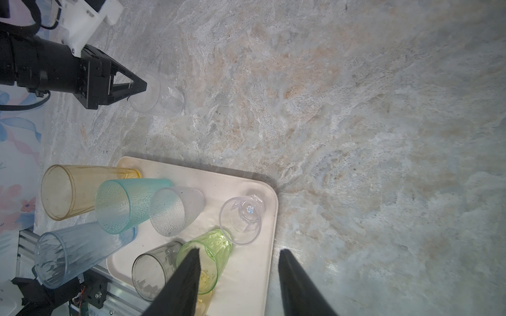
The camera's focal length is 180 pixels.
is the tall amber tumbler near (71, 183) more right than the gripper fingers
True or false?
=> False
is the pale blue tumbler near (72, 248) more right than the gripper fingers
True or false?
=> False
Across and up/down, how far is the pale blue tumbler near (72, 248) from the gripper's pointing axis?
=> To line the gripper up with the pale blue tumbler near (72, 248) in its own frame, it should move 28.0 centimetres to the left and 16.7 centimetres down.
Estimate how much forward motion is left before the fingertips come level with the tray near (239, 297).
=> 12.5 centimetres ahead.
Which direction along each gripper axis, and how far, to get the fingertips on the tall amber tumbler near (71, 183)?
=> It's 26.7 centimetres to the left, 6.8 centimetres down and 16.5 centimetres forward.
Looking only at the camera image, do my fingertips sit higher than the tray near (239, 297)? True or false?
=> True.
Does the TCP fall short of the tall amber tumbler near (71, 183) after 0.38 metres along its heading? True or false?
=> False
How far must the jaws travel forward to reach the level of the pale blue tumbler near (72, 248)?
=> Approx. 13.4 centimetres.
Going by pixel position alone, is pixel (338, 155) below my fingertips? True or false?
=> False.
